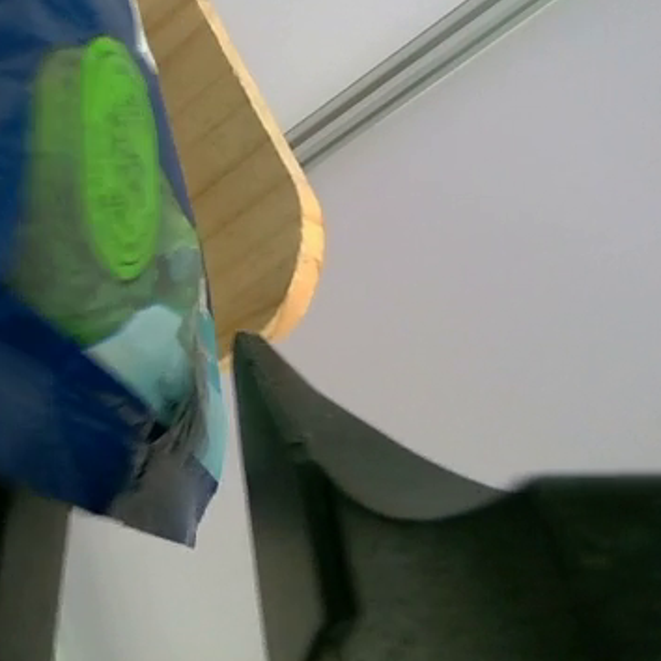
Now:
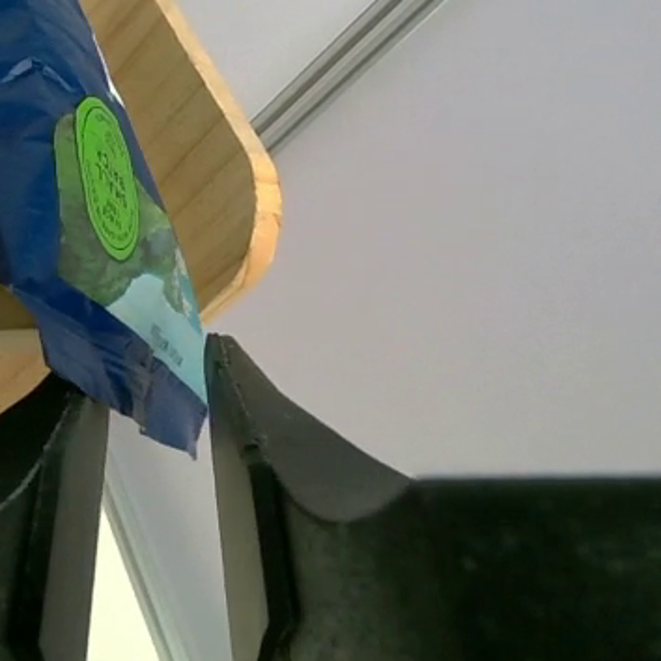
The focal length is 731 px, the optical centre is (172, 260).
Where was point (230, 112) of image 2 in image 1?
[275, 136]
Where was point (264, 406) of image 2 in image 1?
on the gripper
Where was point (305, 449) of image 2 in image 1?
on the gripper
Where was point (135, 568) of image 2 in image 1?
hidden
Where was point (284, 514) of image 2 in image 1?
on the gripper
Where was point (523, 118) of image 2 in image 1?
[507, 207]
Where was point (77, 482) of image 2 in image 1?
on the gripper
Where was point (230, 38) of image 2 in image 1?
hidden
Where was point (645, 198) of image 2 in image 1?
[624, 302]
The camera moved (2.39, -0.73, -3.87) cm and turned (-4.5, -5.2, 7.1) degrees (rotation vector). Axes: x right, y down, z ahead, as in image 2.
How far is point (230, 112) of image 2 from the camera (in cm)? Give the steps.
In image 1: (275, 136)
Lens distortion: small
With the camera's turn undone = (275, 136) rotated by (4.5, 5.2, -7.1) degrees = (326, 57)
Shift in x = 326 - 230 = 96 px
Pixels from centre = 326 - 172 = 154 px
Depth = (focal length * move right - pixels from centre * move ahead) / shift = (731 * 2.39 - 154 * (-3.87)) / 96 = (1747.09 - (-595.98)) / 96 = 2343.07 / 96 = 24.4 cm
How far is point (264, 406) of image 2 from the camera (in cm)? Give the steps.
In image 1: it moves with the camera, so can't triangulate
Estimated depth: about 10.3 cm
